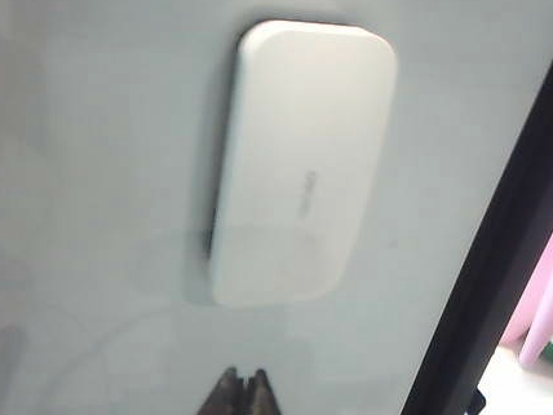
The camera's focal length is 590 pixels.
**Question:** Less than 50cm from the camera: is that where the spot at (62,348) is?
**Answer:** yes

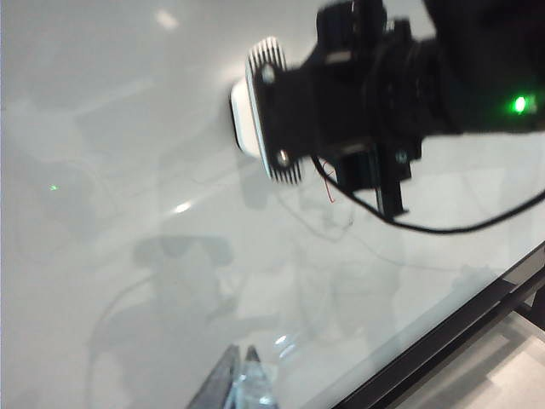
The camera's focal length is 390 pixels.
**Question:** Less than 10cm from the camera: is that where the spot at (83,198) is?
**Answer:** no

